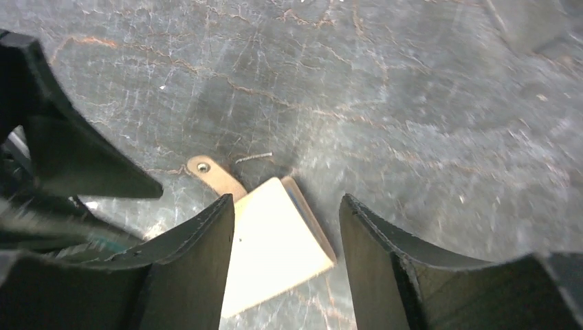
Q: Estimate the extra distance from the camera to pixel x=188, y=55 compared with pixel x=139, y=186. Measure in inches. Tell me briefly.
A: by 2.4 inches
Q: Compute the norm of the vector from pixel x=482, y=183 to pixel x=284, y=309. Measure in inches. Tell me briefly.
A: Around 6.8 inches.
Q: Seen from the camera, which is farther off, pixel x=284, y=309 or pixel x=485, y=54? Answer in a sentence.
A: The more distant is pixel x=284, y=309.
